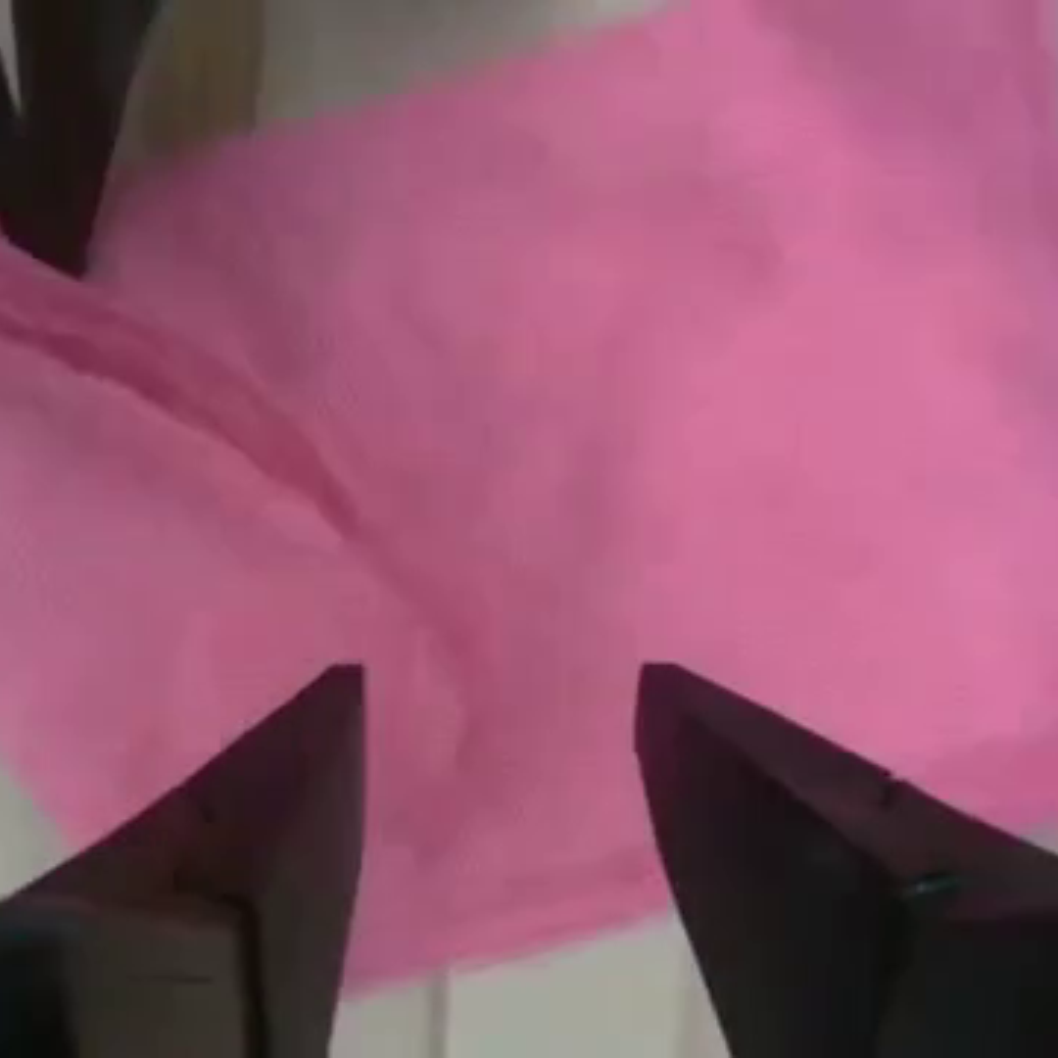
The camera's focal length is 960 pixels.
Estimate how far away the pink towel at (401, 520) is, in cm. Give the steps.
Real size ≈ 16.2 cm
Edges: (401, 98), (401, 974)
Size in the image = 974 − 98 = 876 px
Depth = focal length × real size ÷ size in the image = 960 × 16.2 ÷ 876 = 17.8 cm
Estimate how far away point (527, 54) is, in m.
0.174
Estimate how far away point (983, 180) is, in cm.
17.1
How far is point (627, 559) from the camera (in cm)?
17.4
